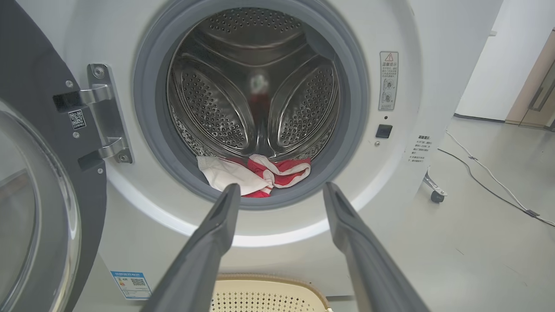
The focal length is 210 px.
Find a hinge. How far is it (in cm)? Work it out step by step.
Location: (99, 98)
Opposite edges: (90, 64), (112, 156)
Size in the image = sqrt((112 - 90)**2 + (156 - 64)**2) = 95 px
Real size ~ 11.9 cm
Distance from the camera = focal length * real size / size in the image = 210 * 11.9 / 95 = 26.3 cm
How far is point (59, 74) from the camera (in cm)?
20.7
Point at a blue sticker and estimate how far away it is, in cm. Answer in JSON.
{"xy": [132, 283], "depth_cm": 44.9}
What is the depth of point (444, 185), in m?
1.146
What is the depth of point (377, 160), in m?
0.352
